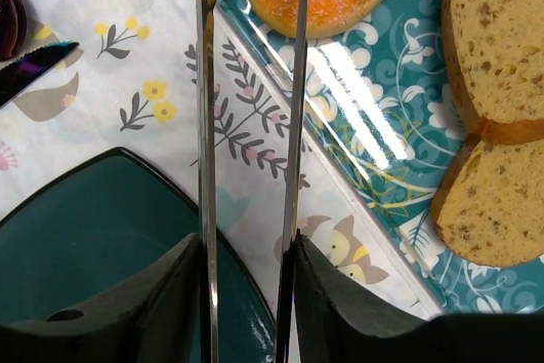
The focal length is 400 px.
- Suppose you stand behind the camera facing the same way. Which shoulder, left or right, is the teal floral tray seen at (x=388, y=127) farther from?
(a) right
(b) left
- b
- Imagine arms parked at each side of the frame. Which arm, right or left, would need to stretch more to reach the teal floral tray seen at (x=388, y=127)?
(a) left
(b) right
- a
